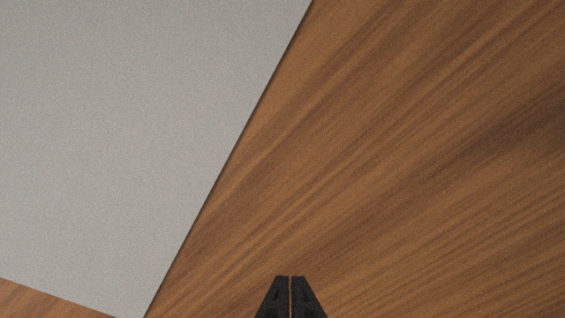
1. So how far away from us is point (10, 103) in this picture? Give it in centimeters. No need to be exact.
17 cm.
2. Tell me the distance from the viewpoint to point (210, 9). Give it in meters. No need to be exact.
0.15 m.
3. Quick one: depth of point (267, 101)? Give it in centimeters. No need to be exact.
17 cm.
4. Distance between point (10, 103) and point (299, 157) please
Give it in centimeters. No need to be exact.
18 cm.
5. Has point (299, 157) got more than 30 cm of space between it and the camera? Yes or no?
No.
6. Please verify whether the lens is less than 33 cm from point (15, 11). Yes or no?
Yes.
